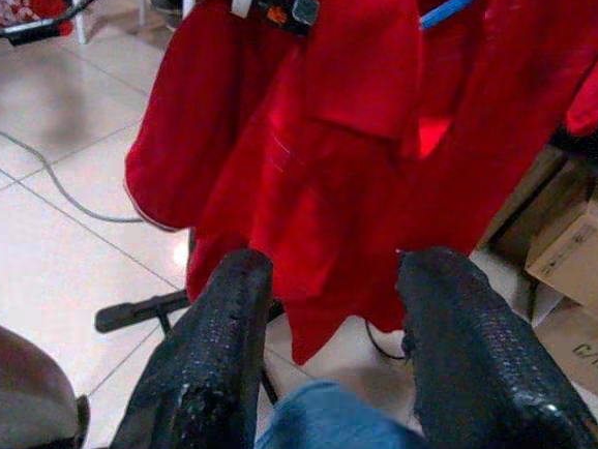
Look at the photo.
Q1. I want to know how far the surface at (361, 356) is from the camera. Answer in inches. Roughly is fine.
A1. 37

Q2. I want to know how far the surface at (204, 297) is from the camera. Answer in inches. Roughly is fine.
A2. 3

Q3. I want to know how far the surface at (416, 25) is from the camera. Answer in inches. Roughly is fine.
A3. 10

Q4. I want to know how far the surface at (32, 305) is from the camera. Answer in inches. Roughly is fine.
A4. 33

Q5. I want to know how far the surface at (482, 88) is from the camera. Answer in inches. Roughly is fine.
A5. 14

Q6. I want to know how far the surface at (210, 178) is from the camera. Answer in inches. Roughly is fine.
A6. 15

